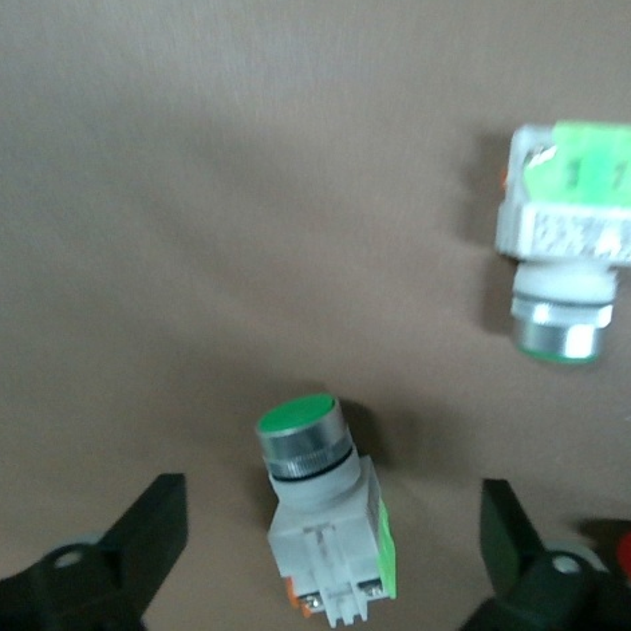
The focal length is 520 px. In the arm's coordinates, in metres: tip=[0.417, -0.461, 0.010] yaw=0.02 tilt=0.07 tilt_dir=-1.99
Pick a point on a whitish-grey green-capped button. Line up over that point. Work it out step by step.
Whitish-grey green-capped button: at (323, 519)
Going straight down, the gripper lands at: (334, 511)
Error right in the picture ≈ -0.002 m
Error up in the picture ≈ 0.006 m
Picture right, in the arm's axes = (cos(yaw), sin(yaw)) = (cos(0.02), sin(0.02)) = (1.000, 0.020)
Picture up, in the arm's axes = (-sin(yaw), cos(yaw)) = (-0.020, 1.000)
Move = error right * picture right + error up * picture up = -0.002 * (1.000, 0.020) + 0.006 * (-0.020, 1.000) = (-0.002, 0.006) m
Goal = tip + move = (0.417, -0.461) + (-0.002, 0.006) = (0.415, -0.455) m
Distance to move = sqrt((-0.002)^2 + 0.006^2) = 0.006 m
Lined up before moving (within 0.02 m)? 0.006 < 0.02, so yes
